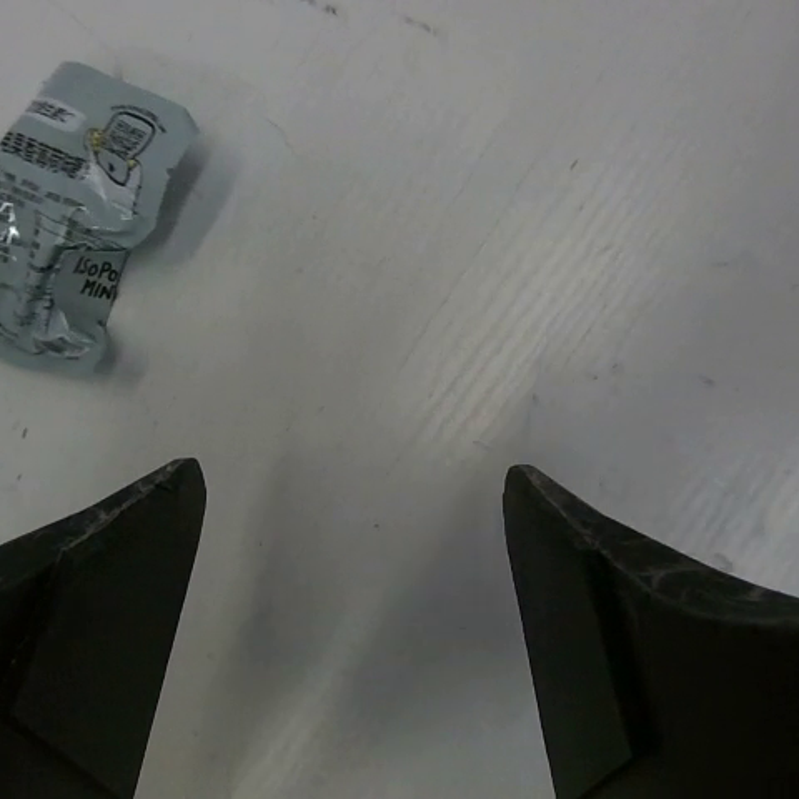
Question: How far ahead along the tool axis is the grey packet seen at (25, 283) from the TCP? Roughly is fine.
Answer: 0.07 m

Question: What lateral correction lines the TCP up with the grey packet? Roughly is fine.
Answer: Left by 0.10 m

